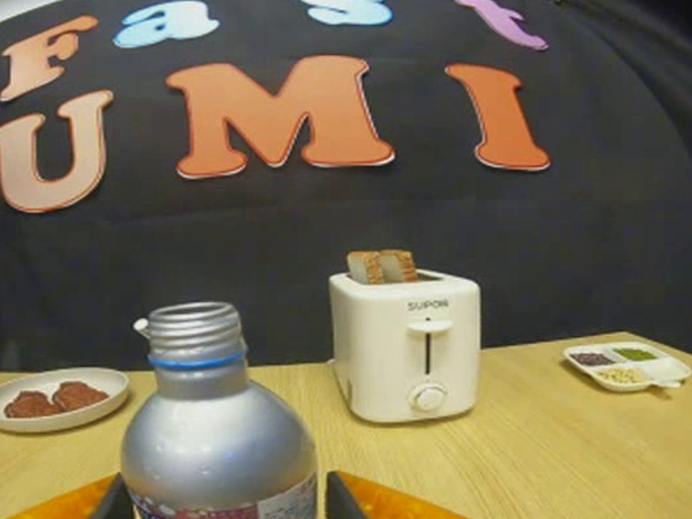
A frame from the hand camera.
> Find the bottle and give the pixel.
(225,484)
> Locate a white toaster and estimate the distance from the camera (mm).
(407,344), 414 millimetres
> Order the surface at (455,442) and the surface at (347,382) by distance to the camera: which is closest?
The surface at (455,442).
